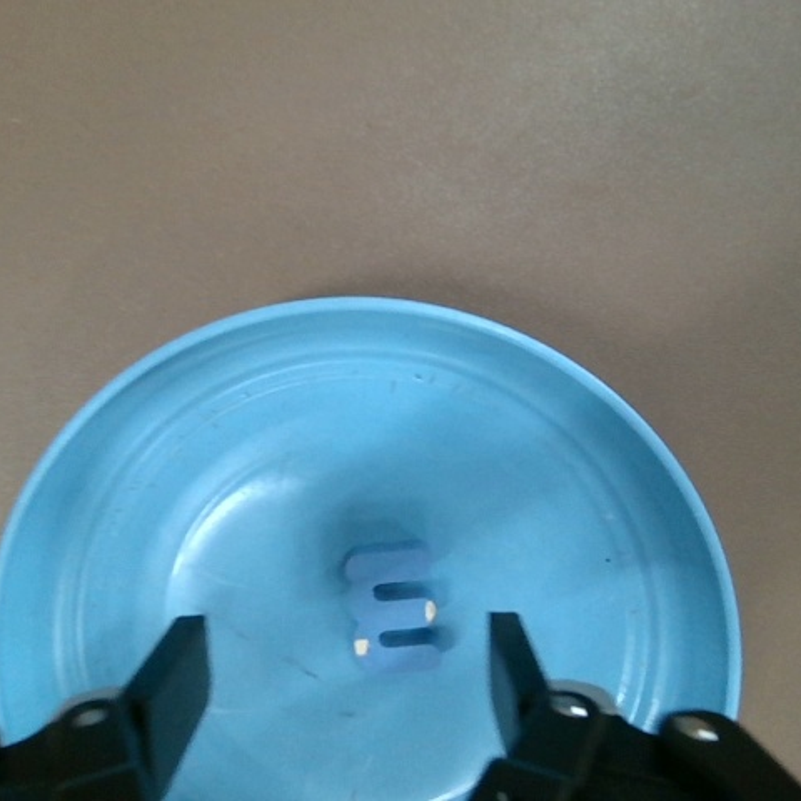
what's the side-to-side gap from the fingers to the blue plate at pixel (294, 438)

1.5 cm to the left

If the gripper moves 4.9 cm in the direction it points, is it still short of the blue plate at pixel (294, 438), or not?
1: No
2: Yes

1

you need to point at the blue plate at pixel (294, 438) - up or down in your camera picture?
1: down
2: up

2

